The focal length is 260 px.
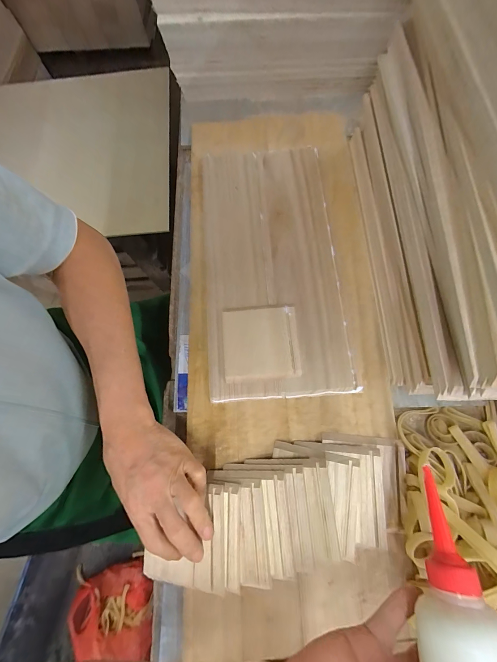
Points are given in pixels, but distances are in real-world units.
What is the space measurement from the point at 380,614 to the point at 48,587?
3.525ft

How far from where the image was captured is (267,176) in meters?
0.408

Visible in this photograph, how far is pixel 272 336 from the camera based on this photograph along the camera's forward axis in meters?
0.338

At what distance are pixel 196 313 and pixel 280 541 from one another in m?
0.280

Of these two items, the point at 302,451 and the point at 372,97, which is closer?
the point at 302,451

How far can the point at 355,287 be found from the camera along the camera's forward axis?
1.210 ft

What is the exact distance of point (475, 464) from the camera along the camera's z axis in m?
0.306

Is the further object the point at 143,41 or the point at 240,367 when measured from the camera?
the point at 143,41

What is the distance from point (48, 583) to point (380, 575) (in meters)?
1.040

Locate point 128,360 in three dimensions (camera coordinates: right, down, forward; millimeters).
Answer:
(-136, 33, 300)

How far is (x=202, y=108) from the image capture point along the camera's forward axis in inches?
18.77

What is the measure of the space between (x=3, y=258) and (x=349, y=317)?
0.379m

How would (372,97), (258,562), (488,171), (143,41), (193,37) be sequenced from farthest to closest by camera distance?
(143,41) > (193,37) > (372,97) > (258,562) > (488,171)

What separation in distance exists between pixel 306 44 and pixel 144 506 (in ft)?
2.170

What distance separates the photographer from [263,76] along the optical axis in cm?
42.6

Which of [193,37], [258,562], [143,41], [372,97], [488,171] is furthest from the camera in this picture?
[143,41]

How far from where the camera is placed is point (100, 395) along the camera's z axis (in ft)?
0.910

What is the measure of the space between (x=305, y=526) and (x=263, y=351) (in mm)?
189

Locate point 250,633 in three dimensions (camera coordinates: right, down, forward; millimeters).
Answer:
(2, 318, 278)

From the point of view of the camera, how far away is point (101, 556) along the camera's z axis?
0.882 m

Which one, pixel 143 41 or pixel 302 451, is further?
pixel 143 41

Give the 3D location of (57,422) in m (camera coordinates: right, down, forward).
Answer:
(-0.194, 0.093, 0.269)

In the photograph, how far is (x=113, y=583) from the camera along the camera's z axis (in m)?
0.818
